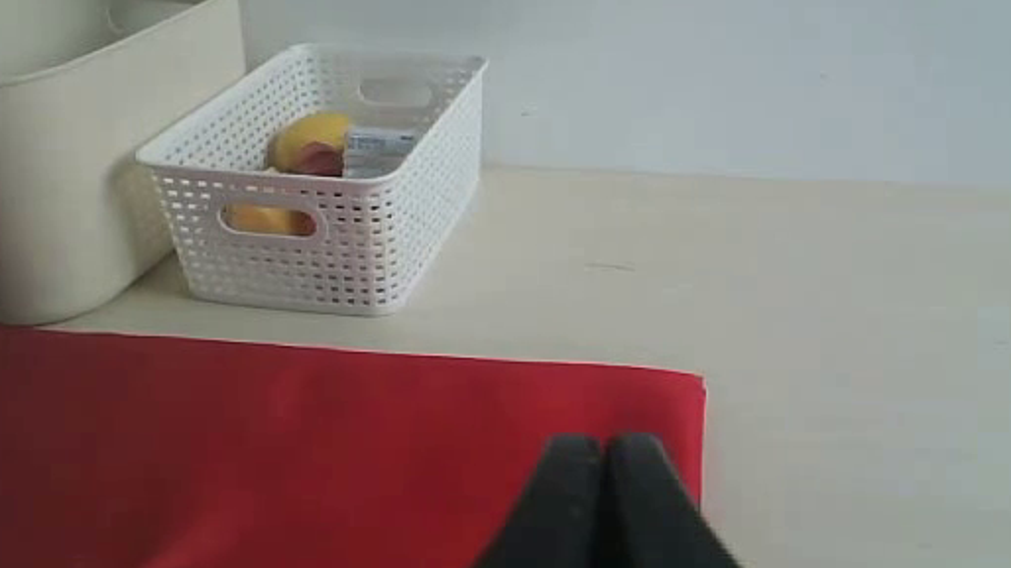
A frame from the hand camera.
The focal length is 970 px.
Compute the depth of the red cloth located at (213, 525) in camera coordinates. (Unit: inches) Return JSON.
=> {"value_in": 15.7}
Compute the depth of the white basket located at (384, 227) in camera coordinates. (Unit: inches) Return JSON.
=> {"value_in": 20.4}
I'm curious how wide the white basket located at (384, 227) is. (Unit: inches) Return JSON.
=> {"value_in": 8.2}
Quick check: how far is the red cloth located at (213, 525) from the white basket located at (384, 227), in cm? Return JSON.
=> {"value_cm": 17.7}
